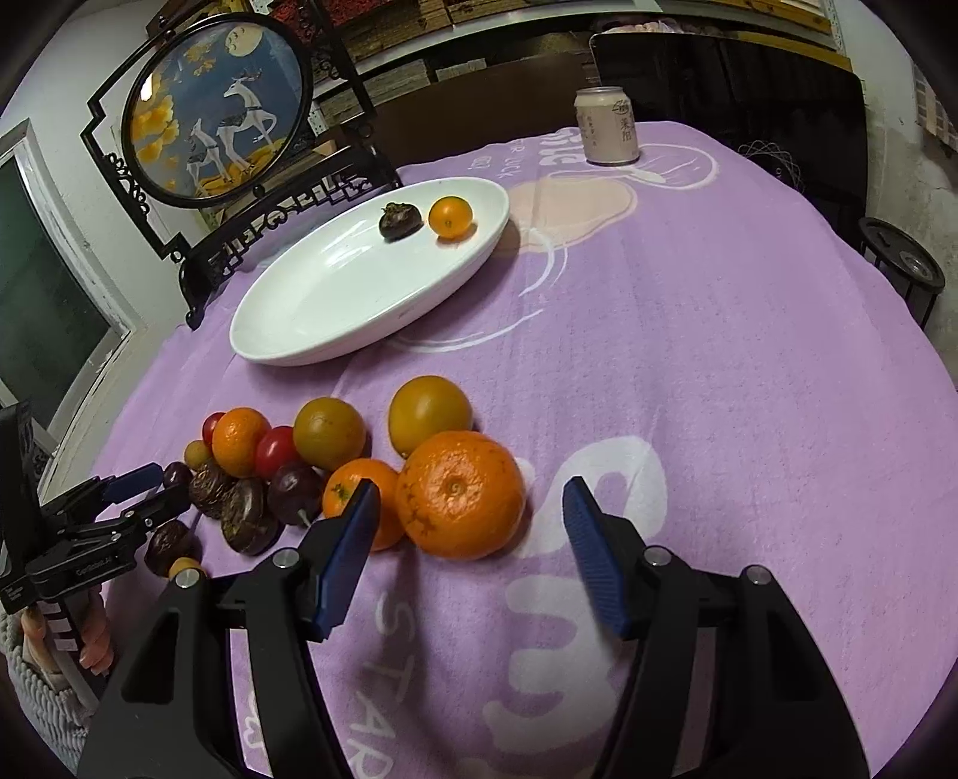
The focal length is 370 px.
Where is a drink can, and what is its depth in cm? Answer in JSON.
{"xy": [603, 109], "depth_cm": 28.1}
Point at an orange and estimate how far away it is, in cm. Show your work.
Pixel: (460, 493)
Opposite edges: (396, 495), (524, 495)
Span in the image = 524 - 396 = 128 px
True span: about 4.2 cm
Depth = focal length * true span / span in the image = 370 * 4.2 / 128 = 12.1 cm
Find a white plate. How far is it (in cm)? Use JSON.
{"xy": [340, 290], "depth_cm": 29.2}
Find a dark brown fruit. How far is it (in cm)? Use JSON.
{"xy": [251, 528], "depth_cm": 14.7}
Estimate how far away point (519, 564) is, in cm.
12.0
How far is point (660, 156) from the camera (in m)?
0.31
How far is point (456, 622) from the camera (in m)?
0.11
